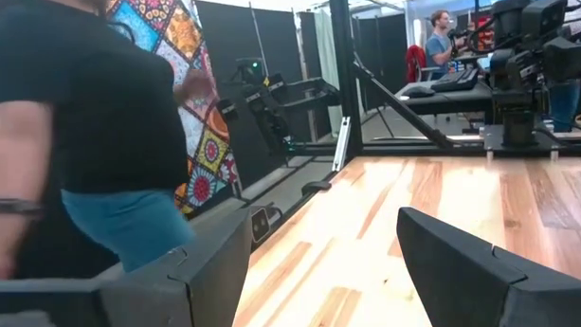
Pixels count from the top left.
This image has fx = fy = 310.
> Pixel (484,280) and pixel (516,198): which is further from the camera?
Pixel (516,198)
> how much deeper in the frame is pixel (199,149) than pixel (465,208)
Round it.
194cm
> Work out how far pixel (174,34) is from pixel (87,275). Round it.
167cm
